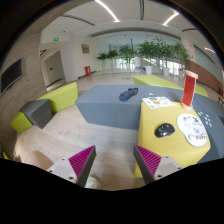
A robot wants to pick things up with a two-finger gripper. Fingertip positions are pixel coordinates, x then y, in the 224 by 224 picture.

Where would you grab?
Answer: [[157, 125], [167, 139]]

